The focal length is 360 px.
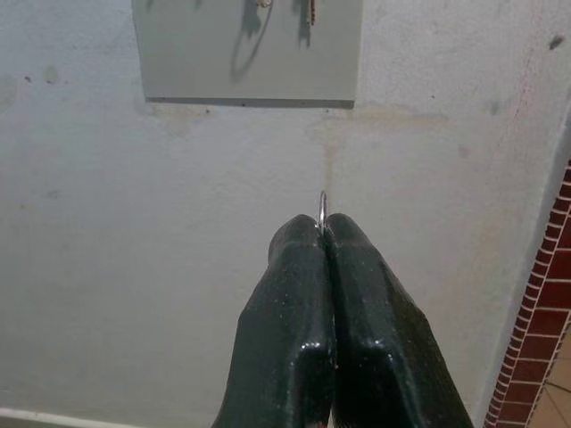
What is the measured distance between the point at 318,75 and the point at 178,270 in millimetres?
396

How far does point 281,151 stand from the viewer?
51.6 centimetres

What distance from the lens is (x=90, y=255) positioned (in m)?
0.65

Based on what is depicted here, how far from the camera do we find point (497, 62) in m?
0.43

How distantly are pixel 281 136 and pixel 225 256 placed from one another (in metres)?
0.22

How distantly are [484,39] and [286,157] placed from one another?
28.1 cm

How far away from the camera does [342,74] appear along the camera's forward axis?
46.0cm

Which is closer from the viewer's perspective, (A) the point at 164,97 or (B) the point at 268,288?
(B) the point at 268,288

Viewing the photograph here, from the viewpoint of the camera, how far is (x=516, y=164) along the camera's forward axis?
0.48 meters

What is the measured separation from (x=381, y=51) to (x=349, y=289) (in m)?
0.45

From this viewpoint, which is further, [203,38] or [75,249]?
[75,249]

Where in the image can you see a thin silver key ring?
[321,208]

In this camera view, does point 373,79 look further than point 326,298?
Yes

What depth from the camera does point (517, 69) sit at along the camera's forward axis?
434mm

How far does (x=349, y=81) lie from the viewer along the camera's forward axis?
46.2 cm

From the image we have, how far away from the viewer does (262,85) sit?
48.1 cm

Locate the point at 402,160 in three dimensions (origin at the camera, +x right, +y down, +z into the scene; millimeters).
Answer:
(162, -69, 494)

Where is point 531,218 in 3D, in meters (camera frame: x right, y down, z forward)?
(0.346, 0.012, 0.504)
